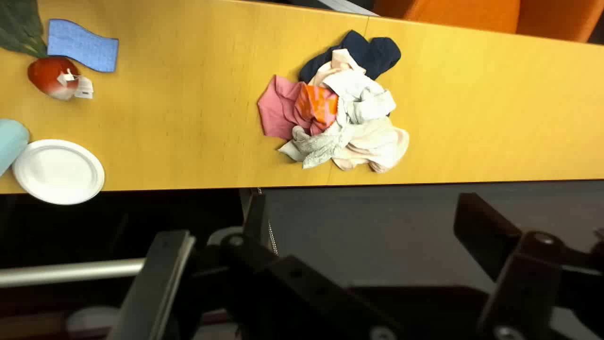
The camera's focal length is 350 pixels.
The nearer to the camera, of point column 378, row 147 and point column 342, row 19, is point column 342, row 19.
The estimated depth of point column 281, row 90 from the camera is 78.0 centimeters.
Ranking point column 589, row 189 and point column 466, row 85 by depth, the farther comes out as point column 589, row 189.
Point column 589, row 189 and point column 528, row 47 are 72.3 centimeters apart.
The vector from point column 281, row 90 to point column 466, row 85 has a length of 50.1 centimeters.
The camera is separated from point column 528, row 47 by 89.3 centimeters.
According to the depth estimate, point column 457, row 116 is 96.2 centimeters from the camera.
